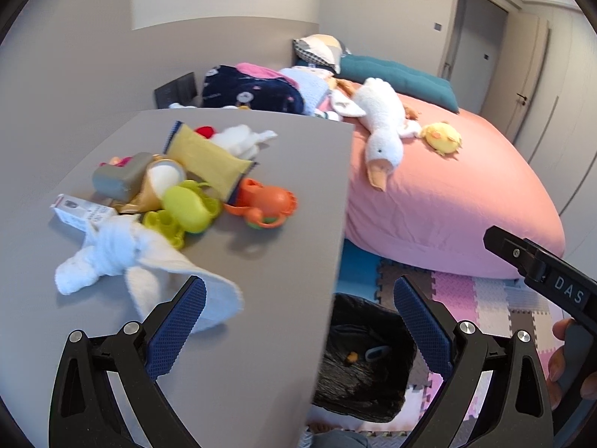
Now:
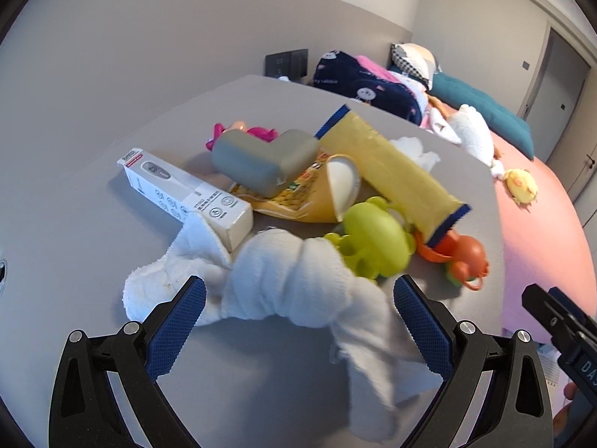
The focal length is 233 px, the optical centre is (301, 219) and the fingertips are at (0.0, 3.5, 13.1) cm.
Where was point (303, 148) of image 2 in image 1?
[141, 163]
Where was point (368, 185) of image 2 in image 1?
[192, 174]
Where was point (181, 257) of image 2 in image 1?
[82, 249]
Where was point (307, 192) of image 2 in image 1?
[143, 191]
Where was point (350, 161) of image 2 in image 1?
[170, 162]
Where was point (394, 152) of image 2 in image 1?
[201, 143]
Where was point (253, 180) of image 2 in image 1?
[114, 194]
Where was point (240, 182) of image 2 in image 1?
[112, 198]
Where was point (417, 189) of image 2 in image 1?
[212, 164]
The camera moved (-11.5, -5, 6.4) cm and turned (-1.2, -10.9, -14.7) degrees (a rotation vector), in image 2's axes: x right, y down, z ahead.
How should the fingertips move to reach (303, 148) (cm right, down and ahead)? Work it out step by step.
Match in image 1: (141, 163)
Lens distortion: too large to triangulate
Depth by eye ≈ 16.8 cm
Right of the camera ≈ 0.2 cm
Down from the camera ≈ -5.3 cm
From the fingertips = (right, down, depth) - fingertips = (0.2, -5.3, 16.8) - (0.0, 3.5, 13.1) = (0.2, -8.8, 3.7) cm
Is that point where the fingertips would close? no
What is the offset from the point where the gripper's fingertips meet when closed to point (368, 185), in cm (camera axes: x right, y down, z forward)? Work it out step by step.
Match in image 1: (192, 174)
Lens distortion: too large to triangulate
Depth by eye ≈ 19.5 cm
Right of the camera ≈ 5.8 cm
Down from the camera ≈ -2.9 cm
From the fingertips = (right, down, depth) - fingertips = (5.8, -2.9, 19.5) - (0.0, 3.5, 13.1) = (5.8, -6.4, 6.4) cm
Is that point where the fingertips would close? no
